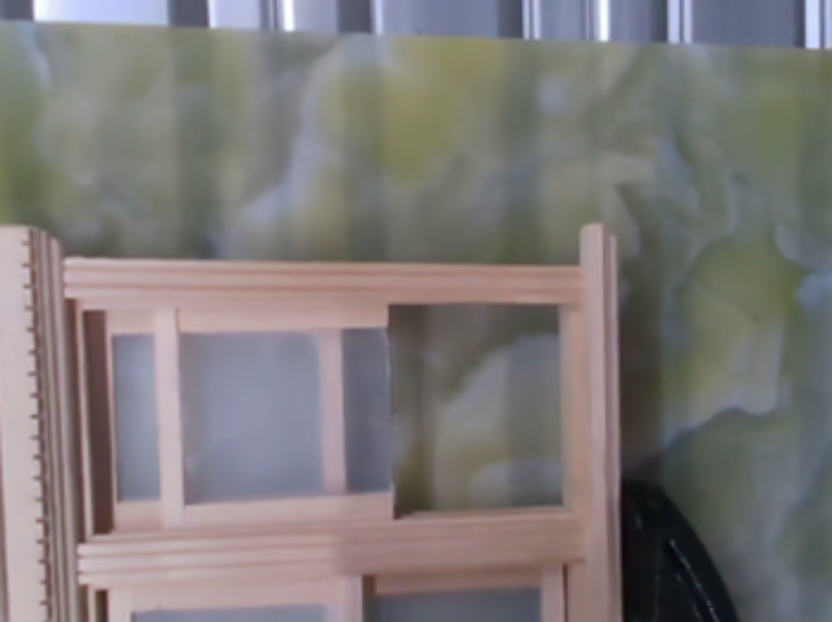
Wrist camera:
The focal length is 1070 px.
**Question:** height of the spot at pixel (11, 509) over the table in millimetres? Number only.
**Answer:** 23

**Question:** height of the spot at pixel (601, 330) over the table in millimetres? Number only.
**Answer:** 31

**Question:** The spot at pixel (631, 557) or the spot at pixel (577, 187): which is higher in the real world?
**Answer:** spot at pixel (631, 557)

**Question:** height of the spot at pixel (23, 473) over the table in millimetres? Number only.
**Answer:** 22

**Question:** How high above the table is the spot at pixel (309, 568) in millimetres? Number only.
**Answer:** 17

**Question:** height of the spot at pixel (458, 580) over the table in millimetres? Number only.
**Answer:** 18

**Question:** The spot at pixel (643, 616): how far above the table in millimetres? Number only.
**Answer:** 31

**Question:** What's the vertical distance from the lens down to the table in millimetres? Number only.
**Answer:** 266

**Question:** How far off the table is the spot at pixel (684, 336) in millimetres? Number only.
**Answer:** 0

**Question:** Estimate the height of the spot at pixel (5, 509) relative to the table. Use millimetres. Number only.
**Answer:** 22

